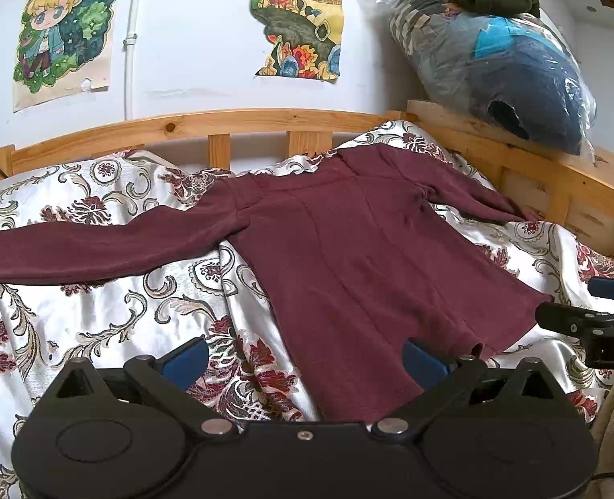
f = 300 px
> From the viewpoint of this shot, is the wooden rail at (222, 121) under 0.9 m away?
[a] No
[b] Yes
[b]
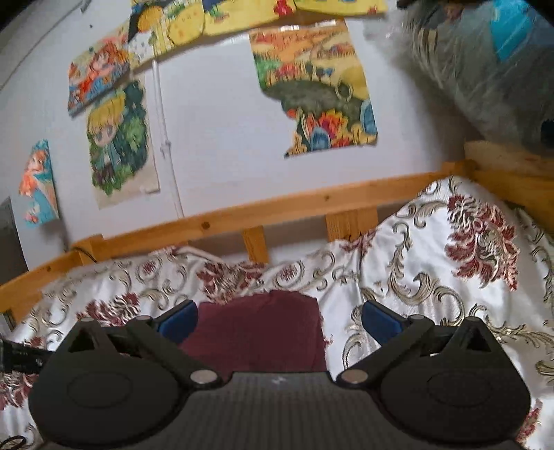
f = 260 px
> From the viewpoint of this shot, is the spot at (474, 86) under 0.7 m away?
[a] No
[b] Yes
[b]
